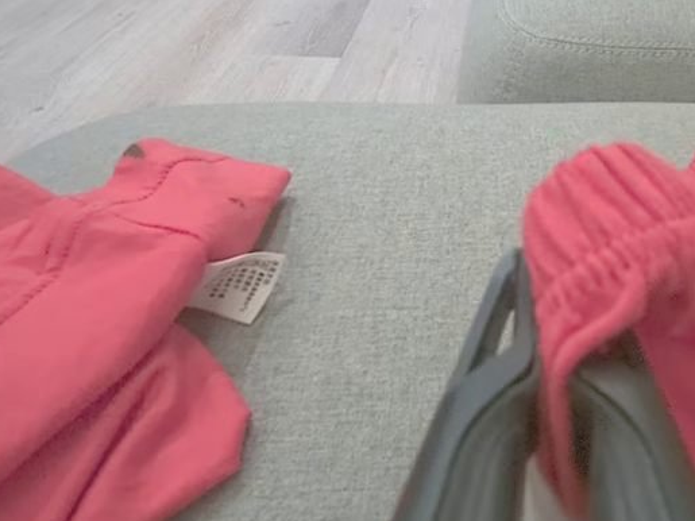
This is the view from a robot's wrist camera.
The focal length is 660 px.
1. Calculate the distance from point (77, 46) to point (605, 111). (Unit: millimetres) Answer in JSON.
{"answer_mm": 1233}
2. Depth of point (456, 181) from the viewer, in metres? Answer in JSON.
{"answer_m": 0.278}
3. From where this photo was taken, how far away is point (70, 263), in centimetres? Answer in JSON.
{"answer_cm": 21.5}
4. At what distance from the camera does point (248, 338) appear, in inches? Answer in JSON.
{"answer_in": 8.9}
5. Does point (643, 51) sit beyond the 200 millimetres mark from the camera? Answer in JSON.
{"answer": true}
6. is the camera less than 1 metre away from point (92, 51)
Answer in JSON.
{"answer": false}
